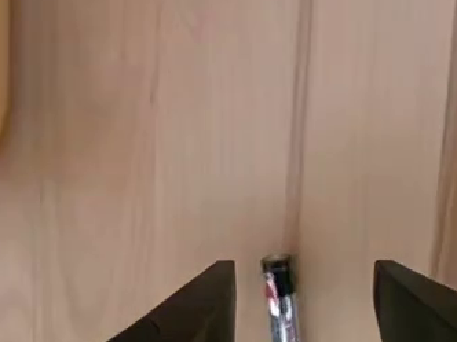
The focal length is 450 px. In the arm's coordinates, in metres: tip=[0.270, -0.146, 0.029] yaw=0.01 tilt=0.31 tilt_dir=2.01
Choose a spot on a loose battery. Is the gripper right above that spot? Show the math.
Loose battery: at (282, 324)
Spot straight below the gripper: (310, 257)
Offset right in the image: about -0.008 m
Offset up in the image: about -0.023 m
Image right, in the arm's axes = (cos(yaw), sin(yaw)) = (cos(0.01), sin(0.01)) = (1.000, 0.010)
Image up, in the arm's axes = (-sin(yaw), cos(yaw)) = (-0.010, 1.000)
Move = offset right * image right + offset up * image up = -0.008 * (1.000, 0.010) + (-0.023) * (-0.010, 1.000) = (-0.008, -0.023) m
New position = tip + move = (0.270, -0.146) + (-0.008, -0.023) = (0.262, -0.169) m
Distance to move = sqrt((-0.008)^2 + (-0.023)^2) = 0.024 m
Lined up (within 0.02 m)? 0.024 >= 0.02, so no
